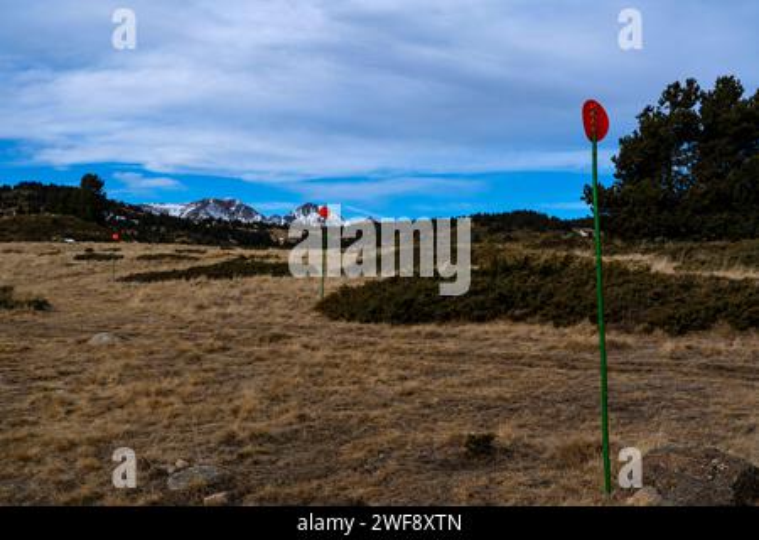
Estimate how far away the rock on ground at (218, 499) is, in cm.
638.7
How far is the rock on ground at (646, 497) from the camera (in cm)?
602.7
